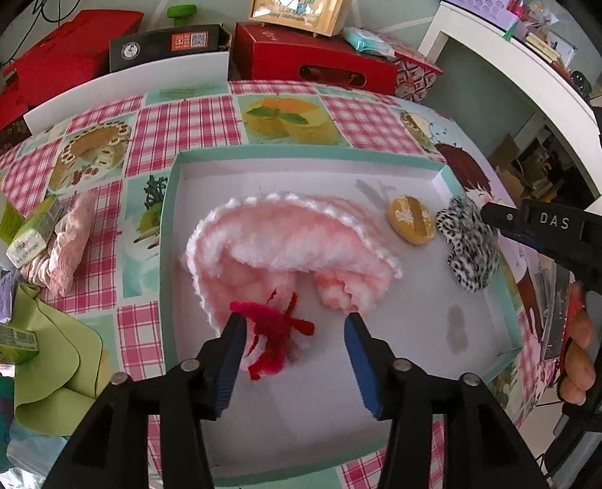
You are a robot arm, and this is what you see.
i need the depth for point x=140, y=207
Looks like 175 millimeters.
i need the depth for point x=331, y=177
Looks like 230 millimeters.
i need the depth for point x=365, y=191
Looks like 231 millimeters.
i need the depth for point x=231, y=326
Looks like 97 millimeters.
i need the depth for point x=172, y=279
Looks like 142 millimeters.
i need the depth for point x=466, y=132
Looks like 1003 millimeters.
